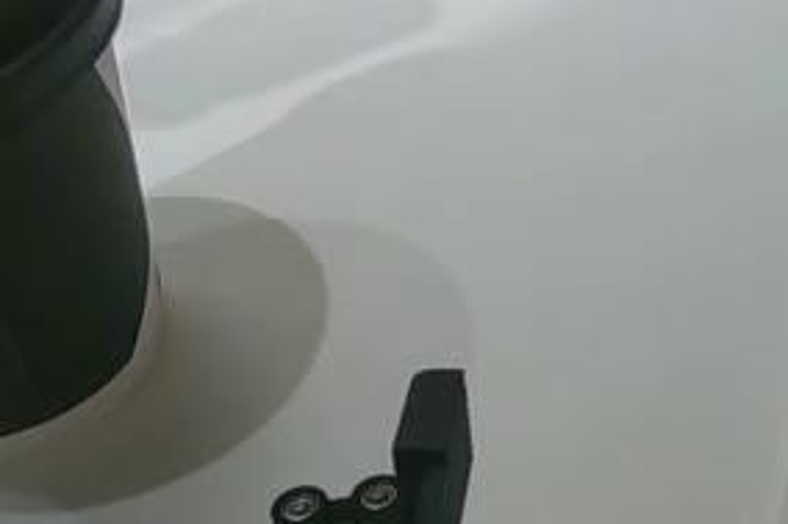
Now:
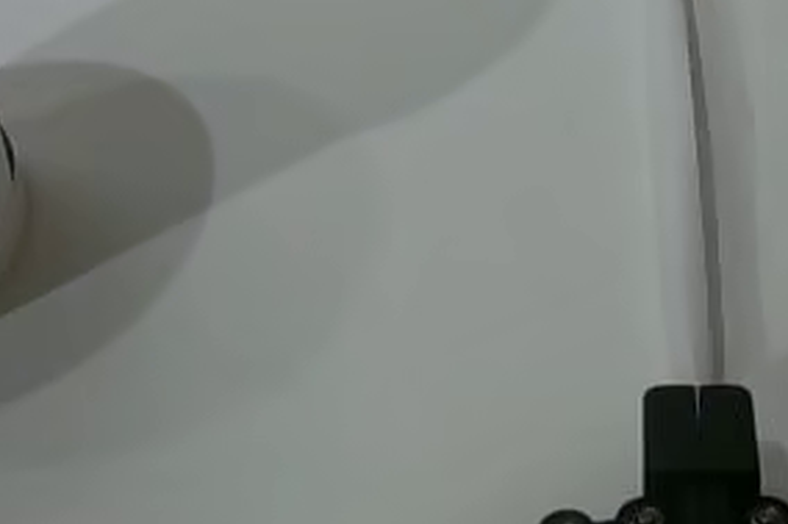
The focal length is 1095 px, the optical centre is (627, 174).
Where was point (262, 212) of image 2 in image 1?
[368, 341]
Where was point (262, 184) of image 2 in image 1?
[367, 317]
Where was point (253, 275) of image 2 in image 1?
[361, 396]
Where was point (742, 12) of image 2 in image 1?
[782, 197]
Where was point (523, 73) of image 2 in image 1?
[594, 237]
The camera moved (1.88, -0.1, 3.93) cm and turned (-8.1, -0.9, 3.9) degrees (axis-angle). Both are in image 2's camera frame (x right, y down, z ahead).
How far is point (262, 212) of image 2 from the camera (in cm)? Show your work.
In image 1: (368, 341)
Lens distortion: small
With the camera's turn undone = (368, 341) rotated by (8.1, 0.9, -3.9) degrees = (396, 201)
Disparity in x = 396 - 262 = 134 px
Pixels from centre = 396 - 627 = -231 px
Depth = (focal length × move right - pixels from centre × move ahead) / disparity = (1095 × 1.88 - (-231) × 3.93) / 134 = (2058.6 - (-907.83)) / 134 = 2966.43 / 134 = 22.1 cm
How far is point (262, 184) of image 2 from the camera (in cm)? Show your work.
In image 1: (367, 317)
Lens distortion: small
With the camera's turn undone = (367, 317) rotated by (8.1, 0.9, -3.9) degrees = (392, 178)
Disparity in x = 392 - 262 = 130 px
Pixels from centre = 392 - 627 = -235 px
Depth = (focal length × move right - pixels from centre × move ahead) / disparity = (1095 × 1.88 - (-235) × 3.93) / 130 = (2058.6 - (-923.55)) / 130 = 2982.15 / 130 = 22.9 cm
